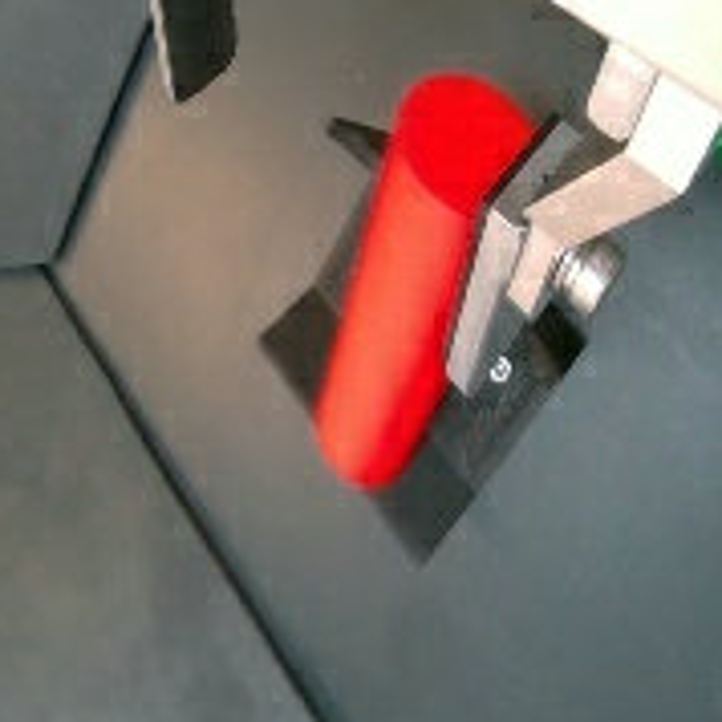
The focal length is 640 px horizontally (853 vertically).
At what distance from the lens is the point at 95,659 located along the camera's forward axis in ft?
1.230

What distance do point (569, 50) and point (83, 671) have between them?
36.8 centimetres

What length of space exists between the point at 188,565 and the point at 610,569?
0.242 metres

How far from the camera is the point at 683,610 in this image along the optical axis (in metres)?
0.301

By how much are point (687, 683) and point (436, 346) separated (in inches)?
6.93

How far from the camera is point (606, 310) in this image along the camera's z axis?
11.75 inches

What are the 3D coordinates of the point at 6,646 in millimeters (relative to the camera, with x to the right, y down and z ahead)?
(-216, 131, 371)

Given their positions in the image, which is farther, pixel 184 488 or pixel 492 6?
pixel 184 488

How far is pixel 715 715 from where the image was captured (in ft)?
0.984

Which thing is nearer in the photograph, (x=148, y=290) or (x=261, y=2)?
(x=261, y=2)

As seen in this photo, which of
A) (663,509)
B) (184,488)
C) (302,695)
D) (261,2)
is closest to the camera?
(663,509)

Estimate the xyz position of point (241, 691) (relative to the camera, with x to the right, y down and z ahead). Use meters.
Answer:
(-0.072, 0.148, 0.380)

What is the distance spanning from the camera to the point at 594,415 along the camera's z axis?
1.005ft

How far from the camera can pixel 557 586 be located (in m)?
0.323

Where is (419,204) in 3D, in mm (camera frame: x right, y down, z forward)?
(17, -36, 193)

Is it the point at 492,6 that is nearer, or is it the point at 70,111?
the point at 492,6

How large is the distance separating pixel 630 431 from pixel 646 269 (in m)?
0.055

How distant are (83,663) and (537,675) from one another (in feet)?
0.849

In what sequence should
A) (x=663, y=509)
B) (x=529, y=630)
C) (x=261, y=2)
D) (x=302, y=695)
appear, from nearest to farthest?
(x=663, y=509)
(x=529, y=630)
(x=261, y=2)
(x=302, y=695)

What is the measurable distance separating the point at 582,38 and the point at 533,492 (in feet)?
0.528

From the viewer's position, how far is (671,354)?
290 mm

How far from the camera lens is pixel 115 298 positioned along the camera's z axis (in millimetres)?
426

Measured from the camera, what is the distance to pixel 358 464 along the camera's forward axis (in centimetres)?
29.6
